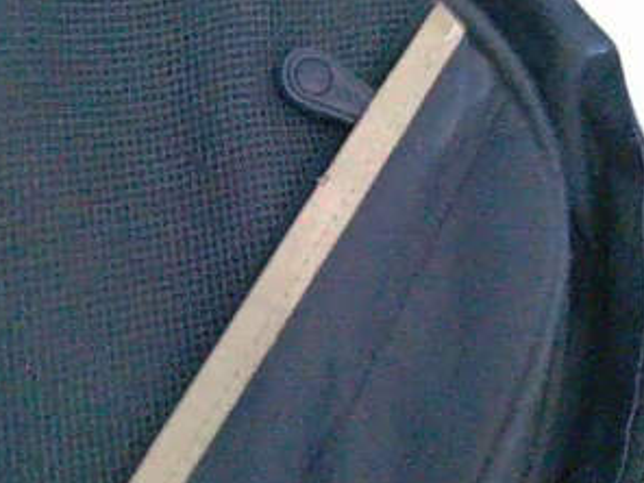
Could you work out the distance between point x=75, y=386 and the student bag at x=9, y=286? No need to be exact.
Roughly 24 mm
What's the range from the camera to the student bag at x=9, y=286? No need to be exact.
Roughly 165 mm
How far is point x=301, y=312 from where the picture was taken? No need to be exact.
Roughly 181 mm
Measure the straight-line distance from point x=588, y=366 to point x=303, y=357. No need to be exact.
Roughly 82 mm
